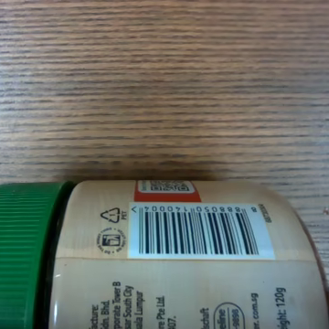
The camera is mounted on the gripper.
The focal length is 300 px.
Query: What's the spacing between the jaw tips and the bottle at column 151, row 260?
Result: I'd put it at 0.040 meters.
